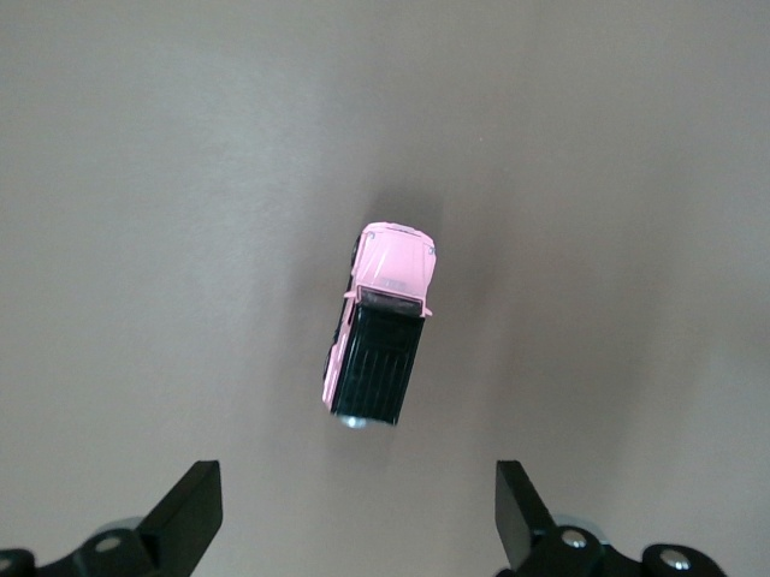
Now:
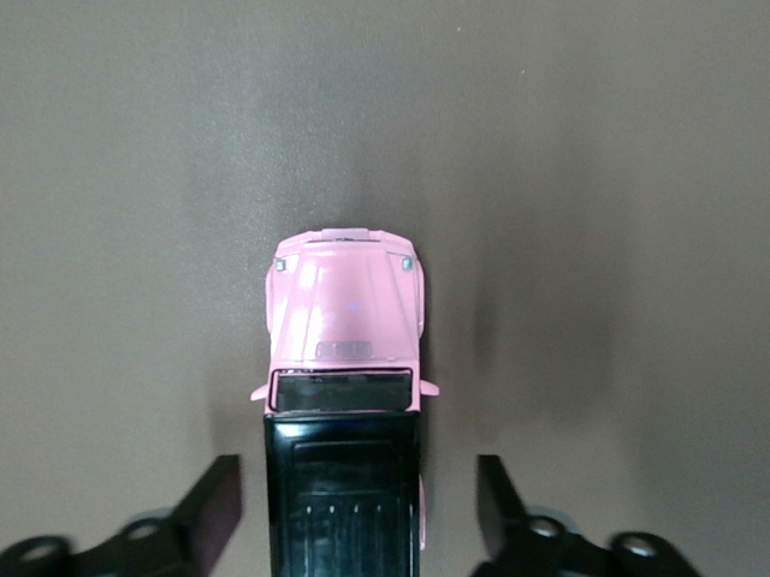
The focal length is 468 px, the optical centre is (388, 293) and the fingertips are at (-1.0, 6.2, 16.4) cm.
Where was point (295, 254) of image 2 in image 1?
[379, 232]
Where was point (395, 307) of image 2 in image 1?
[420, 270]
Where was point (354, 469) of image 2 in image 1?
[391, 336]
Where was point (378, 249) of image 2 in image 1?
[419, 240]
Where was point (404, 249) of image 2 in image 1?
[430, 243]
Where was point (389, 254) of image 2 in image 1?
[423, 244]
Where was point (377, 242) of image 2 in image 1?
[419, 236]
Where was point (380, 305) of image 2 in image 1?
[414, 267]
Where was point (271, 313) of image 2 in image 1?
[360, 257]
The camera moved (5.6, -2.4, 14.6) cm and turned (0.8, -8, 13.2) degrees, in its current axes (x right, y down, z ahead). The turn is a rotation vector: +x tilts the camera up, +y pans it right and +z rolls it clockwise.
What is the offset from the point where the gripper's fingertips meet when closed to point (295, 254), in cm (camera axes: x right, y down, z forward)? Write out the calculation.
Same point in image 1: (379, 232)
Lens distortion: small
With the camera's turn undone = (379, 232) rotated by (-0.8, 8, -13.2) degrees = (431, 234)
Shift in x = 431 − 295 = 136 px
Pixels from centre = 431 − 388 = 43 px
Depth = (focal length × move right − pixels from centre × move ahead) ÷ shift = (468 × 5.6 − 43 × 14.6) ÷ 136 = (2620.8 − 627.8) ÷ 136 = 1993 ÷ 136 = 14.7 cm
Right of the camera = (x − centre x) × depth ÷ focal length = (295 − 388) × 14.7 ÷ 468 = -2.9 cm
Down from the camera = (y − centre y) × depth ÷ focal length = (254 − 293) × 14.7 ÷ 468 = -1.2 cm
Offset = (right, down, depth) − fingertips = (-2.9, -1.2, 14.7) − (-1.0, 6.2, 16.4) = (-1.9, -7.4, -1.7) cm
Would closing now pinch that exact spot? no
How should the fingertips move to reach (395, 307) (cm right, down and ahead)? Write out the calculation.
Same point in image 1: (420, 270)
Lens distortion: small
With the camera's turn undone = (420, 270) rotated by (-0.8, 8, -13.2) degrees = (481, 262)
Shift in x = 481 − 395 = 86 px
Pixels from centre = 481 − 388 = 93 px
Depth = (focal length × move right − pixels from centre × move ahead) ÷ shift = (468 × 5.6 − 93 × 14.6) ÷ 86 = (2620.8 − 1357.8) ÷ 86 = 1263 ÷ 86 = 14.7 cm
Right of the camera = (x − centre x) × depth ÷ focal length = (395 − 388) × 14.7 ÷ 468 = 0.2 cm
Down from the camera = (y − centre y) × depth ÷ focal length = (307 − 293) × 14.7 ÷ 468 = 0.4 cm
Offset = (right, down, depth) − fingertips = (0.2, 0.4, 14.7) − (-1.0, 6.2, 16.4) = (1.2, -5.8, -1.7) cm
Would closing now pinch that exact spot? no
